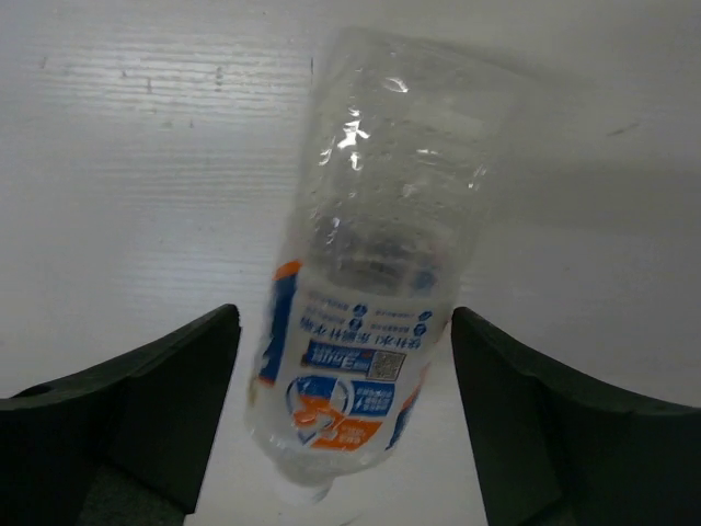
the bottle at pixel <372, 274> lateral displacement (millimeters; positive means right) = 10
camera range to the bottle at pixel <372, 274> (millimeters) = 131
